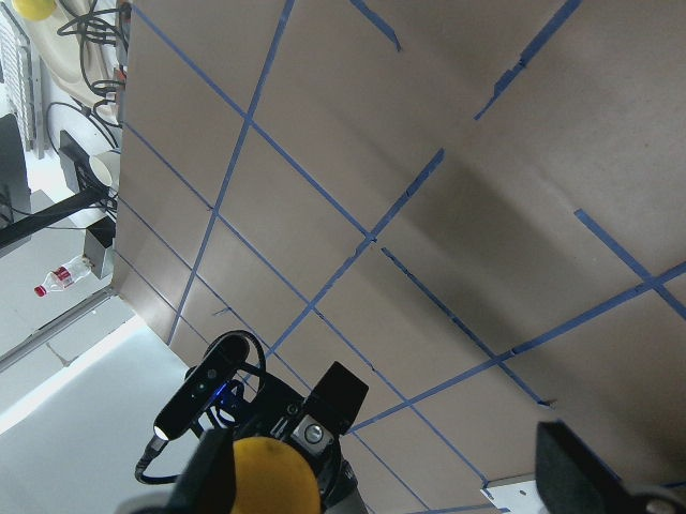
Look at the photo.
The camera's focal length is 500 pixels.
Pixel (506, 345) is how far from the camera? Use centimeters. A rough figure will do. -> About 65 centimeters
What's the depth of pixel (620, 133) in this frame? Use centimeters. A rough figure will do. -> About 43 centimeters
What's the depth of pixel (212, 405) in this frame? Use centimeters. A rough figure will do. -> About 36 centimeters
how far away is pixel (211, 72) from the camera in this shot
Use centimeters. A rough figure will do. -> About 69 centimeters
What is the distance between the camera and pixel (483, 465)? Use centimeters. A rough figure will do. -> About 84 centimeters
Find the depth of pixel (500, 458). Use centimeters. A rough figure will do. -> About 80 centimeters
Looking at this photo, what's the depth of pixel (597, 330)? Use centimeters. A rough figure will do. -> About 56 centimeters
